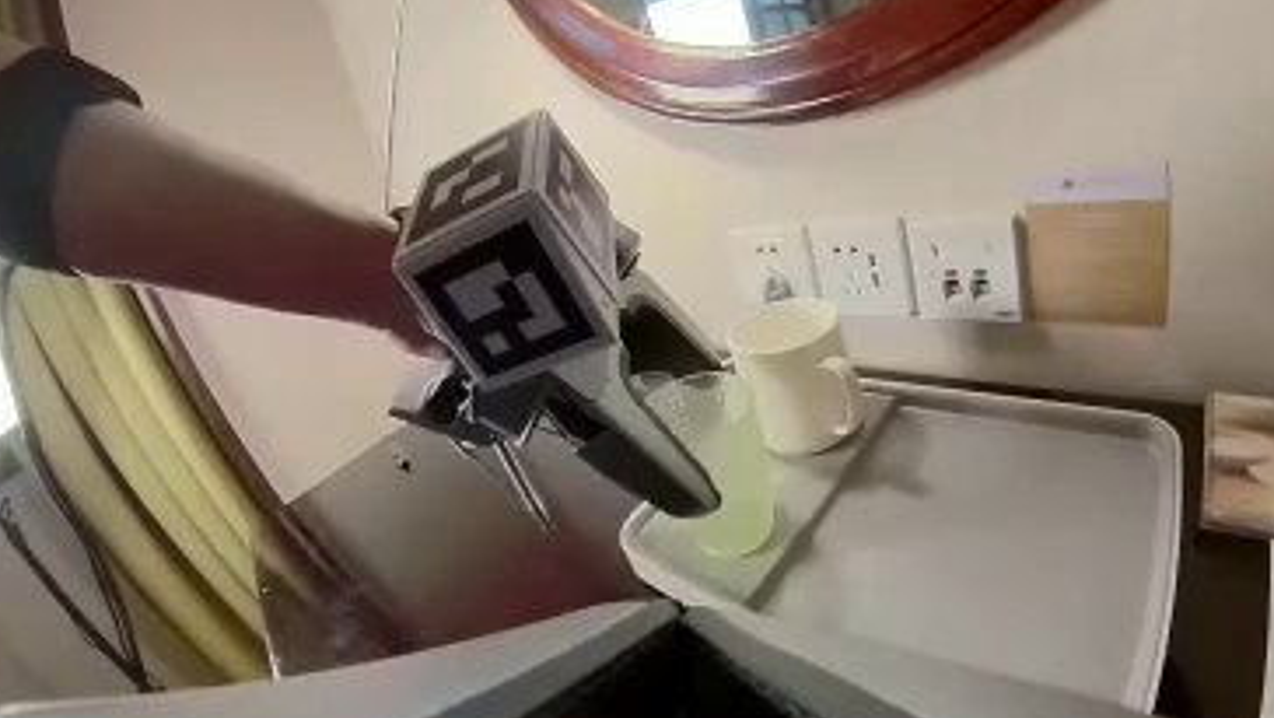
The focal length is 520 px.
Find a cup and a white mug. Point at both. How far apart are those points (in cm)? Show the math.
Cup: pixel (708, 411), depth ≈ 30.3 cm
White mug: pixel (792, 362), depth ≈ 34.1 cm
Offset in the image plane ≈ 6.3 cm
Depth offset = 34.1 - 30.3 = 3.8 cm
Distance = √(offset in the image plane² + depth offset²) = √(6.3² + 3.8²) = 7.4 cm
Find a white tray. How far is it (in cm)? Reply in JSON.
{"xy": [988, 530], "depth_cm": 27.1}
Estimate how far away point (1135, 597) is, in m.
0.197
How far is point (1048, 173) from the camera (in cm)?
31.9
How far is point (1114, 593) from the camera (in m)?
0.204
